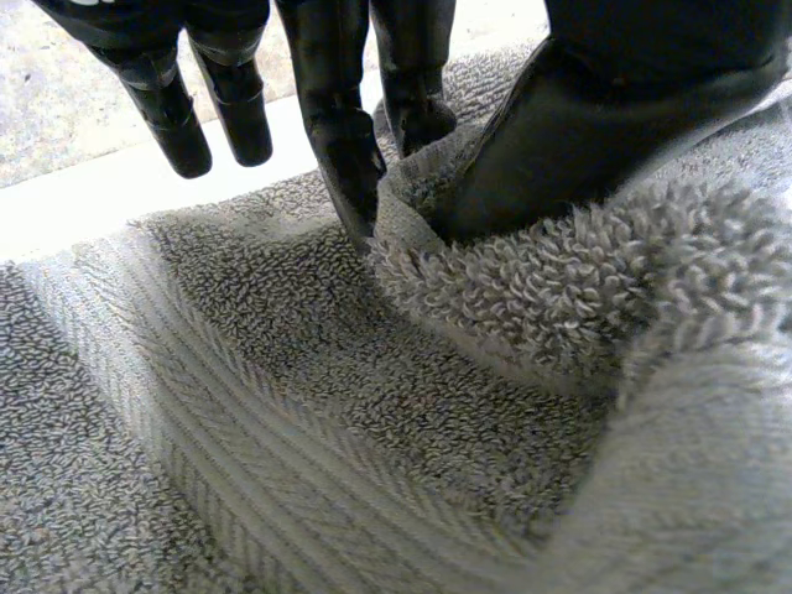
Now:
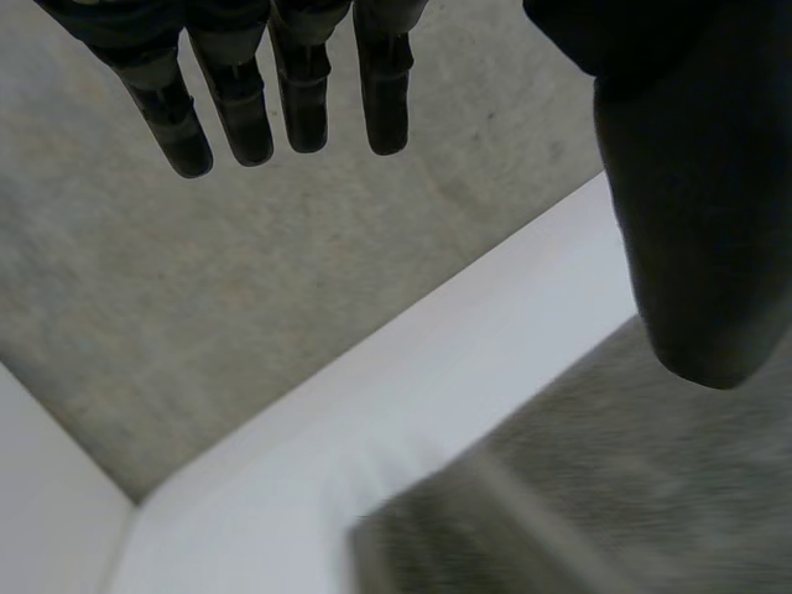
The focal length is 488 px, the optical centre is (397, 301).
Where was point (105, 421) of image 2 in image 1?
out of view
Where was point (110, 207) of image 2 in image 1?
out of view
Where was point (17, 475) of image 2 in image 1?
out of view
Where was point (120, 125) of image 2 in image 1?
out of view
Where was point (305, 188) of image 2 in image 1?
out of view
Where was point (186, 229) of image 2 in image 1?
out of view
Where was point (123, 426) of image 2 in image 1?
out of view
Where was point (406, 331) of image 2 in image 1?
[130, 161]
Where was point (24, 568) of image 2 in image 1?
out of view
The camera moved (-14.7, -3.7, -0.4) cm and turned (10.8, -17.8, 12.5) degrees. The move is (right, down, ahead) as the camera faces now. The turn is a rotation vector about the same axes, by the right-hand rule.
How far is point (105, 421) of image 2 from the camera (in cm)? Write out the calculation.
Match in image 1: out of view, so can't triangulate
Depth ≈ 61.2 cm
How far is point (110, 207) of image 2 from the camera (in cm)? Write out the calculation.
Match in image 1: out of view, so can't triangulate
Depth ≈ 58.3 cm
